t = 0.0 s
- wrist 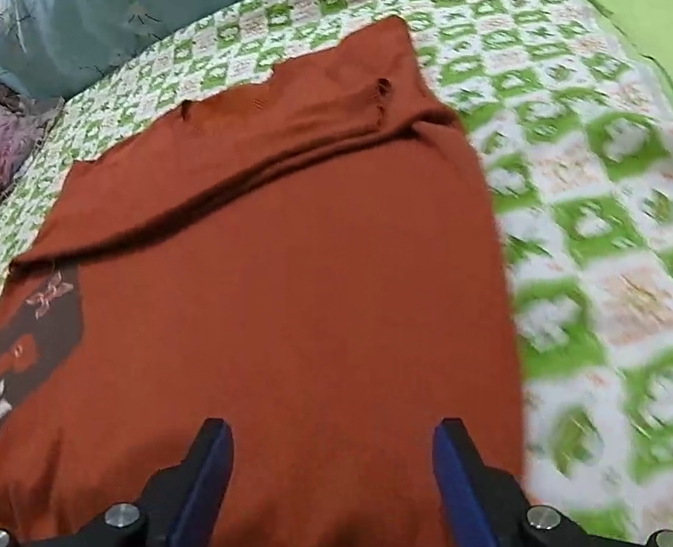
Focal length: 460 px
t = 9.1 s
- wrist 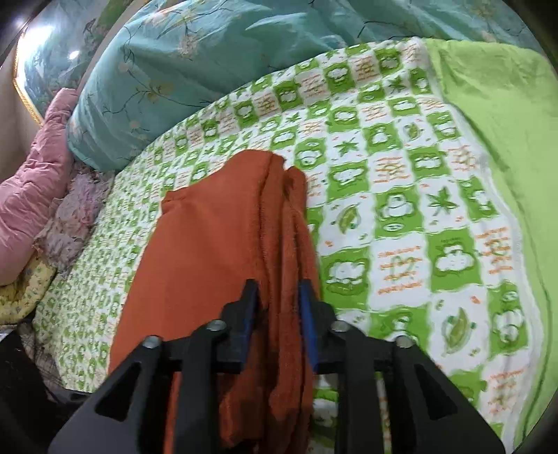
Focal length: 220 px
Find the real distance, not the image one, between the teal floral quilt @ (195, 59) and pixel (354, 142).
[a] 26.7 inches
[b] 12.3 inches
[b]

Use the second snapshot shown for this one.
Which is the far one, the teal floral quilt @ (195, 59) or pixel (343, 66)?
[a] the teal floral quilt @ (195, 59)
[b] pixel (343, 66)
[a]

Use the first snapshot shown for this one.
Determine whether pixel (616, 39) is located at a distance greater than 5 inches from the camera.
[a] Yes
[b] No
[a]

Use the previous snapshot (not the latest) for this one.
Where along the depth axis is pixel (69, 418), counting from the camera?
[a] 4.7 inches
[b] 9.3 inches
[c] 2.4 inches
[b]

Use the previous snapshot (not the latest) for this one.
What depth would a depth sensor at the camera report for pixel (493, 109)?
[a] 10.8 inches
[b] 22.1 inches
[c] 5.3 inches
[a]

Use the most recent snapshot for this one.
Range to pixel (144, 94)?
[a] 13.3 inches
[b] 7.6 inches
[a]

